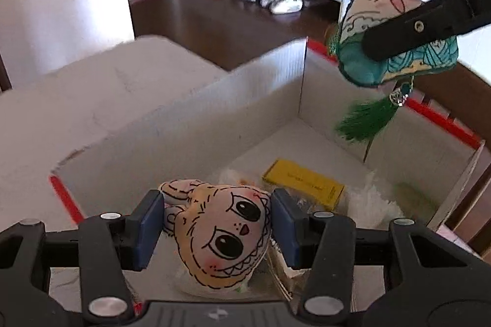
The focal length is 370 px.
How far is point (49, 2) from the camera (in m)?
1.116
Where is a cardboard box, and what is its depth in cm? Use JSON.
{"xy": [282, 105], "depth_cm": 39.7}
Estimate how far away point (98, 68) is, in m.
0.533
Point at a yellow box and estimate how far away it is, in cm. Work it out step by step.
Location: (284, 174)
Endpoints: (270, 167), (339, 198)
Span in the image = sqrt((339 - 270)^2 + (198 - 167)^2) = 76 px
Real span ≈ 7.0 cm
Distance = focal length * real span / span in the image = 370 * 7.0 / 76 = 34.1 cm
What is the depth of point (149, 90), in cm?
48.8
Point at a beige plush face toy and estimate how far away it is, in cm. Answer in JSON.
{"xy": [219, 225], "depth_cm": 14.1}
